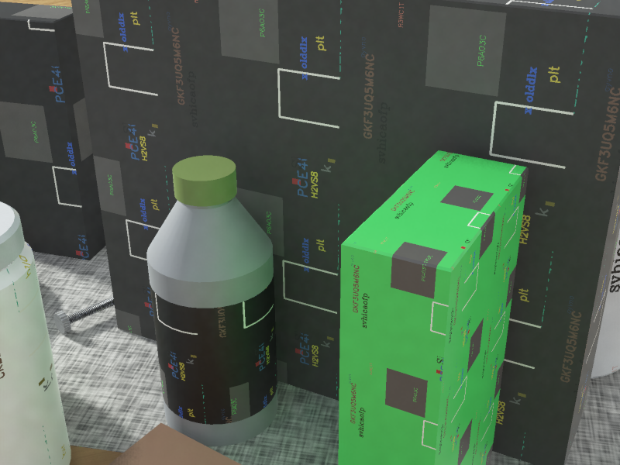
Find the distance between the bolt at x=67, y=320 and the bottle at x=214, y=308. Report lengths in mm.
165 mm.
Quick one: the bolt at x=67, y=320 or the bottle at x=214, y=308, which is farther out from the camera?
The bolt.
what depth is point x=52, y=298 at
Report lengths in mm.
560 mm.
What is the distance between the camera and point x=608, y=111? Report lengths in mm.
327 mm.
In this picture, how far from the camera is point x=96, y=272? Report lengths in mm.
590 mm.
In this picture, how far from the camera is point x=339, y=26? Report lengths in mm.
365 mm.
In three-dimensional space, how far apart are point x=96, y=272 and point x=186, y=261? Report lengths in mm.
224 mm.
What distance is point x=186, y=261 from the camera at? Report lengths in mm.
387 mm.
